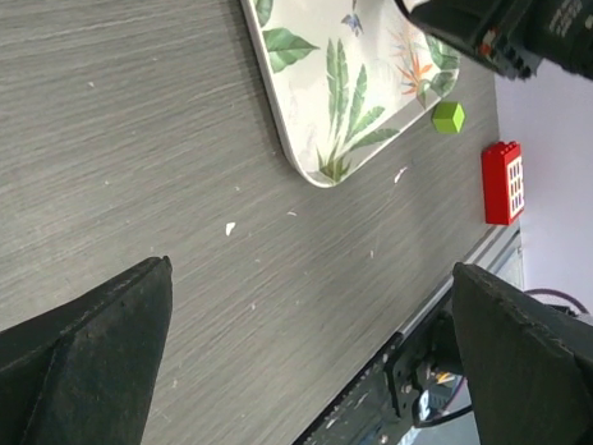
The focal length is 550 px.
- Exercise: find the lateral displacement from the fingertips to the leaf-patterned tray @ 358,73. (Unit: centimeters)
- From here, 3.6 centimeters to the right.
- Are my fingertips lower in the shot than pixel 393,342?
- No.
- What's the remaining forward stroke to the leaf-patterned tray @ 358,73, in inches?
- 12.1 inches ahead.
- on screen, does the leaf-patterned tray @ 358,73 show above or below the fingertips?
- In the image, the leaf-patterned tray @ 358,73 is above the fingertips.
